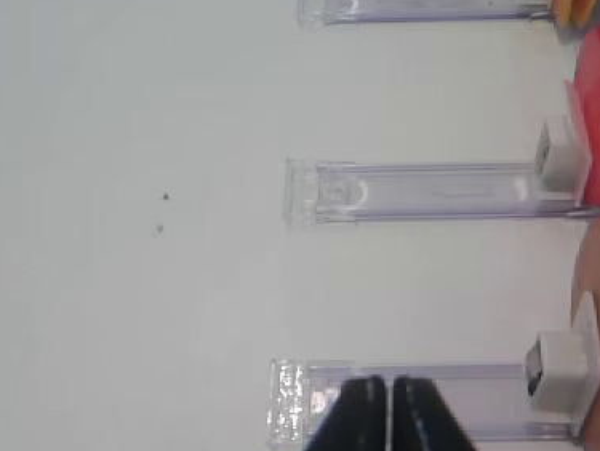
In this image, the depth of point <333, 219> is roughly 37 centimeters.
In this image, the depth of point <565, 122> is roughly 34 centimeters.
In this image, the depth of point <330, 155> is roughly 39 centimeters.
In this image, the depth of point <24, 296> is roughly 36 centimeters.
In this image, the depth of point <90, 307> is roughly 35 centimeters.
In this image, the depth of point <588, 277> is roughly 28 centimeters.
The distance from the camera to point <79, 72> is 44 centimeters.
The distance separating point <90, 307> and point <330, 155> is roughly 13 centimeters.
